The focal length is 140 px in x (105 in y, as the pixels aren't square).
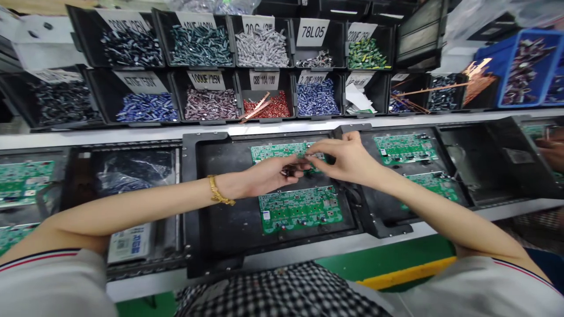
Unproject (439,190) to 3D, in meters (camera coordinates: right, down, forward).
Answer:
(0.387, 0.101, 0.336)

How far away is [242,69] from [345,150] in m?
0.296

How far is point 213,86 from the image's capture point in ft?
1.023

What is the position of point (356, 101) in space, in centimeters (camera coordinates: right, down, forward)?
(19.8, -19.7, 35.7)

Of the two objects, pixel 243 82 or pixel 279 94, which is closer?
pixel 243 82

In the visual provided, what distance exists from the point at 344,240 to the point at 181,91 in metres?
0.516

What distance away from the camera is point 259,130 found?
0.306 meters

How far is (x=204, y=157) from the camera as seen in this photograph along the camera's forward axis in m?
0.282

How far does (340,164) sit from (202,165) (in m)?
0.256

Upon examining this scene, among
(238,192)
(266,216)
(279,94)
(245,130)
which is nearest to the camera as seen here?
(238,192)

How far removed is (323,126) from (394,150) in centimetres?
19.6

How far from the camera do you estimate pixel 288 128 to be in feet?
1.039

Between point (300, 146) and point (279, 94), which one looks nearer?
point (300, 146)

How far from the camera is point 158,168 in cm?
33.8

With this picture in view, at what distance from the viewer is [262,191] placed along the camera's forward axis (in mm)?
194

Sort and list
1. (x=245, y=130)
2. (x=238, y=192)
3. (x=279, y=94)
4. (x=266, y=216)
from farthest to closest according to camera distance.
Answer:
(x=279, y=94) → (x=245, y=130) → (x=266, y=216) → (x=238, y=192)

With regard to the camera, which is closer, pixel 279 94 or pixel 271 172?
pixel 271 172

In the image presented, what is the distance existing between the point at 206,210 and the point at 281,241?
0.159 m

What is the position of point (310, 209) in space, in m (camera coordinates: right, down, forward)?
(0.062, 0.135, 0.282)

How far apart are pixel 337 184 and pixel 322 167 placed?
120mm

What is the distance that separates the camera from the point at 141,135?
0.279 metres

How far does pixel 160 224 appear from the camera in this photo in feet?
1.128

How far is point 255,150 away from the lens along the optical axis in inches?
11.75
